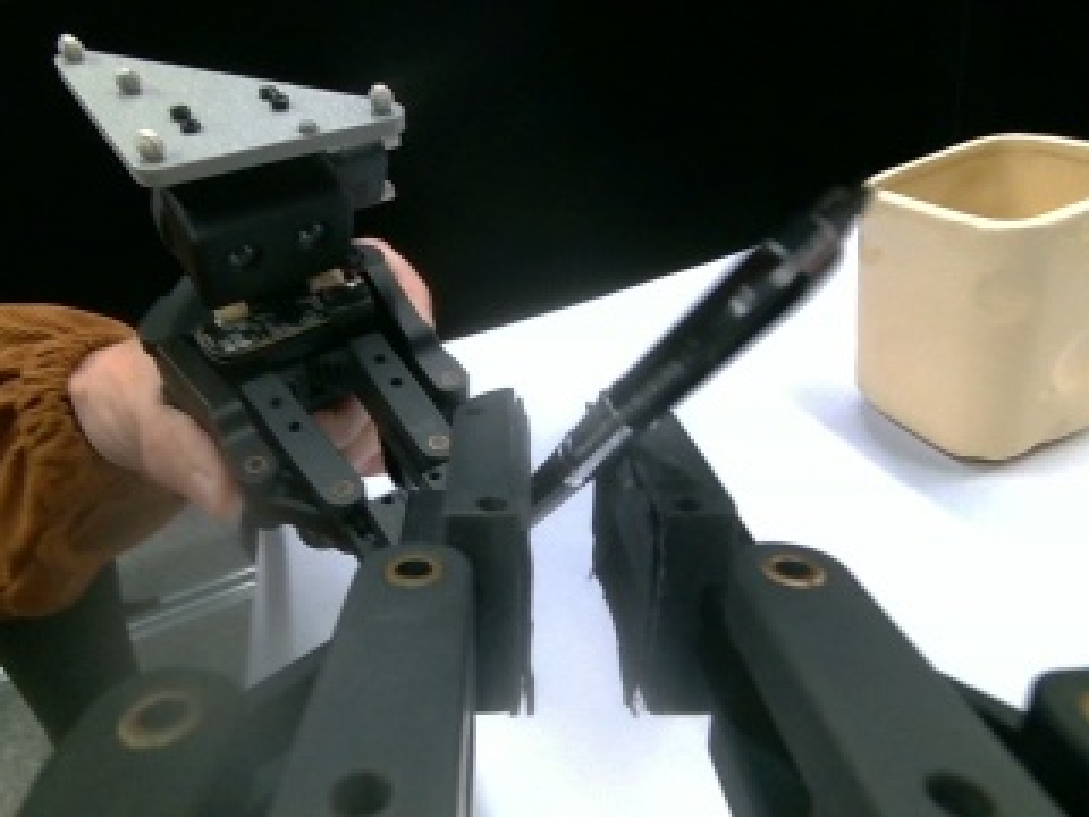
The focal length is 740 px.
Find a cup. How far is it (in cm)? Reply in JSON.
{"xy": [1012, 246], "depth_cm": 25.2}
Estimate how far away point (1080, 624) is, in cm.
24.1
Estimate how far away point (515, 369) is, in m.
0.477
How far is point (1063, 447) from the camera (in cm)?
30.6
